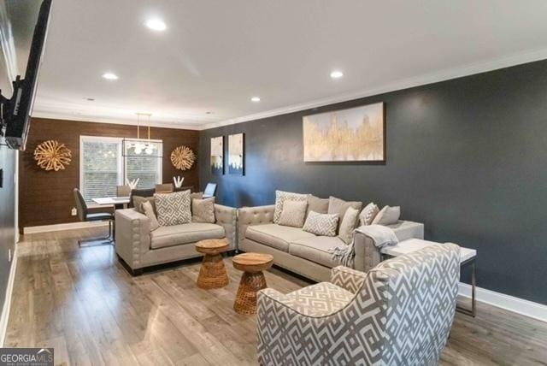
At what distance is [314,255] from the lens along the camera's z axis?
3475 mm

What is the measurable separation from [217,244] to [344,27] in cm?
256

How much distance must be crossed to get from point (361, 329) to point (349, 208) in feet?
8.31

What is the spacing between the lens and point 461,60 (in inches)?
122

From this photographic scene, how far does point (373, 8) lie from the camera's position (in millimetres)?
2086

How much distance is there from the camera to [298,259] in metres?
3.70

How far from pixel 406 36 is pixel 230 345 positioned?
9.25ft

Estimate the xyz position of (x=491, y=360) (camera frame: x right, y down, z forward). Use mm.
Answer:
(1566, 1271, 2229)

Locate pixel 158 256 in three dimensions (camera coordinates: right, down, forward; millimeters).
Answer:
(-1470, 945, 3975)

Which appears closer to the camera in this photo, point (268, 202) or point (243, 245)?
point (243, 245)

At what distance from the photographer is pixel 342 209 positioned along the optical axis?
13.3 feet

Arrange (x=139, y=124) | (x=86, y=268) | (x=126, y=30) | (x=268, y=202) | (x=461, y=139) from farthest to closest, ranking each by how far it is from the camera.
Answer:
(x=139, y=124)
(x=268, y=202)
(x=86, y=268)
(x=461, y=139)
(x=126, y=30)

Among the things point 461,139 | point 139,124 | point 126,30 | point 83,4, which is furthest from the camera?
point 139,124

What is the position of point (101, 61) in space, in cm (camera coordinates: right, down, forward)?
(-176, -124, 319)

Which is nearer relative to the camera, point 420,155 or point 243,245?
point 420,155

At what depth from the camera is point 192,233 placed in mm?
4266

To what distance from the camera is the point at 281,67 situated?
3.36 m

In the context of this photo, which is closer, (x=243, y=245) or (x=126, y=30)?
(x=126, y=30)

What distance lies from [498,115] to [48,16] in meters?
3.71

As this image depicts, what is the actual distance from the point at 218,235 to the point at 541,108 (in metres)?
3.92

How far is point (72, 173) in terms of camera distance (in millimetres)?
6512

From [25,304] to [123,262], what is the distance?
1.34m

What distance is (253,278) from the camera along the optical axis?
9.96ft
